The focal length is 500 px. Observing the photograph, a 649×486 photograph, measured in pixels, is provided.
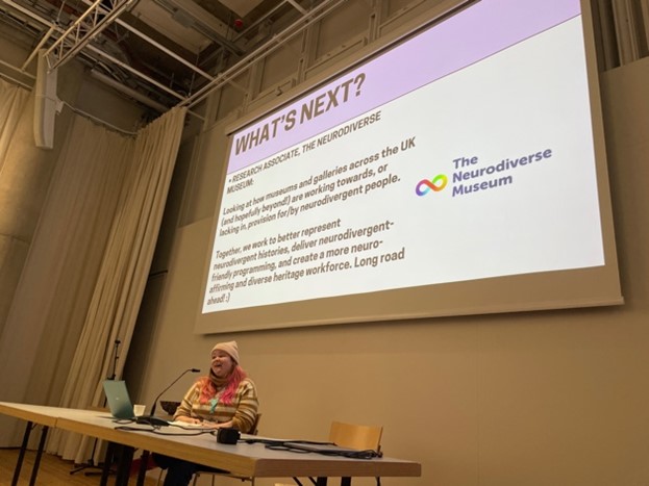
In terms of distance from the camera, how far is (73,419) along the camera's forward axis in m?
1.78

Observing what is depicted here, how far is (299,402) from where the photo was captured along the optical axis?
3.16m

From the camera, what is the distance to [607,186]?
6.68 ft

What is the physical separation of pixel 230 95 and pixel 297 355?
3363 millimetres

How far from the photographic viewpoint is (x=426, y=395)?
2514 millimetres

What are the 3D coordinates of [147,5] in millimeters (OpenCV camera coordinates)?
(-1858, -2492, 5273)

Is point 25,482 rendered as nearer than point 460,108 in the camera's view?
No

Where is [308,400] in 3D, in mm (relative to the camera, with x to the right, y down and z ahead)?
(-97, 972, 3105)

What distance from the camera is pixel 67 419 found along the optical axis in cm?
181

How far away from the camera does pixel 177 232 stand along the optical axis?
505 cm

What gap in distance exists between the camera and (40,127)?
4.99 meters

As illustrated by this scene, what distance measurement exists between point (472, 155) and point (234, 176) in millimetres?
2294

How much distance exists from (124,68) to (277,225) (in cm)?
350

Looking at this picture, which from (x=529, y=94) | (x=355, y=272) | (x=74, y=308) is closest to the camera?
(x=529, y=94)

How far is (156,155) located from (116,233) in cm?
95

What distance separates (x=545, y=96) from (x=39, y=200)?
4801 mm

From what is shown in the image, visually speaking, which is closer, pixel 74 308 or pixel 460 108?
pixel 460 108

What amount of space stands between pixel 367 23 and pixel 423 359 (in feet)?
9.34

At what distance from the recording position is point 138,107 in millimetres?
6305

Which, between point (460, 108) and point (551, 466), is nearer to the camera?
point (551, 466)

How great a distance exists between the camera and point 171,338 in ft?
14.7

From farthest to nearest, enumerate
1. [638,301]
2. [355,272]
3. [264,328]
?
[264,328], [355,272], [638,301]

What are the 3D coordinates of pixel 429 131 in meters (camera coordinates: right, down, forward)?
(0.57, -0.60, 2.72)
